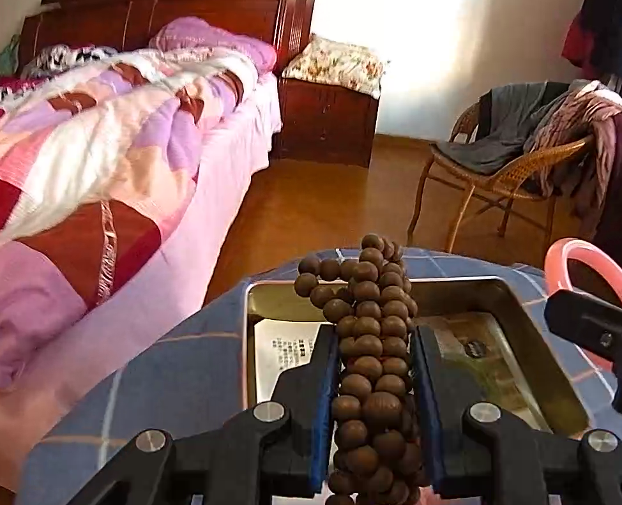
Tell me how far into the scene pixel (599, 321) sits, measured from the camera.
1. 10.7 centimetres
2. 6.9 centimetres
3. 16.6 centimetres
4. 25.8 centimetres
1.
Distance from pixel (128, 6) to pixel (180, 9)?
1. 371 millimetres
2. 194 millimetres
1.
